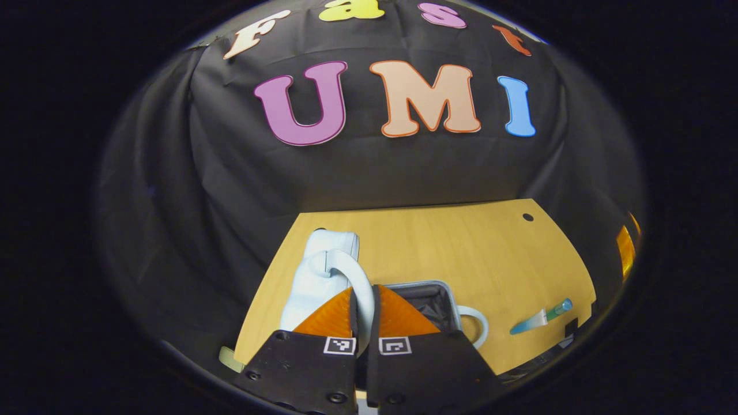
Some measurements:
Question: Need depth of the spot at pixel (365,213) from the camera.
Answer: ~76cm

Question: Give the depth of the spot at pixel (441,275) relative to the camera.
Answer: ~46cm

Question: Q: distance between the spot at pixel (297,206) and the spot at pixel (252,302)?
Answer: ~53cm

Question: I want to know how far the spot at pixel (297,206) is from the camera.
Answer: ~81cm

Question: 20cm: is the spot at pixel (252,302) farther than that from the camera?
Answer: yes

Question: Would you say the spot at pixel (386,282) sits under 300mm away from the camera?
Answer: no

